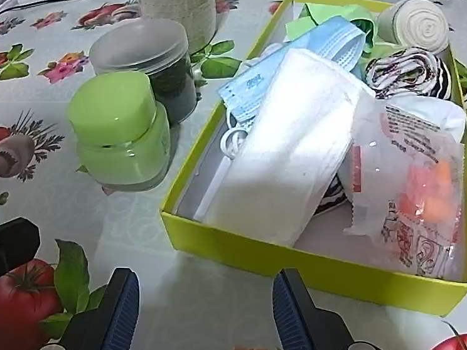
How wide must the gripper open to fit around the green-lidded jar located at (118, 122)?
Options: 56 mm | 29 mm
56 mm
